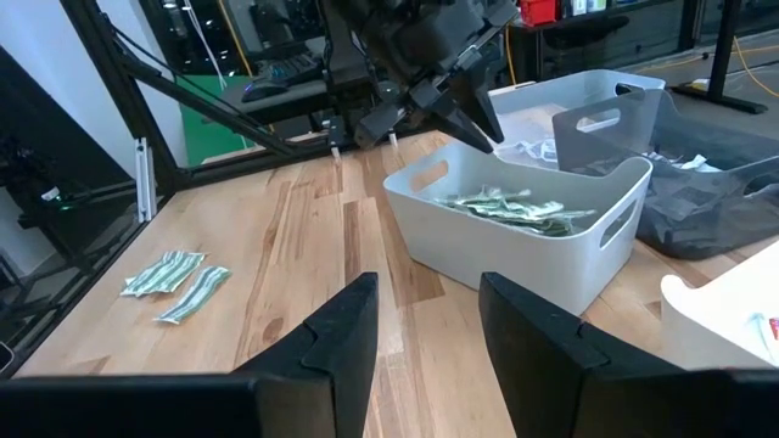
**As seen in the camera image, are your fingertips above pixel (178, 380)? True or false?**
True.

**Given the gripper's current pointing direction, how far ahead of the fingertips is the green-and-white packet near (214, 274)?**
About 30.3 centimetres along the axis.

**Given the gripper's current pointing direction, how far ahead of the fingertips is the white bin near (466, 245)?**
About 18.9 centimetres along the axis.

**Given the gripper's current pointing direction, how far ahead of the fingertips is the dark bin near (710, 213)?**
About 20.0 centimetres along the axis.

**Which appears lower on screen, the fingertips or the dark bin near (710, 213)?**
In the frame, the fingertips appear lower than the dark bin near (710, 213).

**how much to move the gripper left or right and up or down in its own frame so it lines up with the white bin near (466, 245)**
To center the white bin near (466, 245) on the tool axis, the gripper moves 4.5 centimetres to the right and 7.3 centimetres down.

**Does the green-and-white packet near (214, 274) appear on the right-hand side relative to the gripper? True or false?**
false

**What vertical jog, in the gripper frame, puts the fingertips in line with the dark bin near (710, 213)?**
The gripper's vertical error to the dark bin near (710, 213), expressed in its own frame, is 5.0 centimetres down.

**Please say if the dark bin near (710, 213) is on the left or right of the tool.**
The dark bin near (710, 213)? right.

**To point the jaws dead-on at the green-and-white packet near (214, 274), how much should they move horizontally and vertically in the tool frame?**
The gripper should go 21.9 centimetres to the left and 16.1 centimetres down.

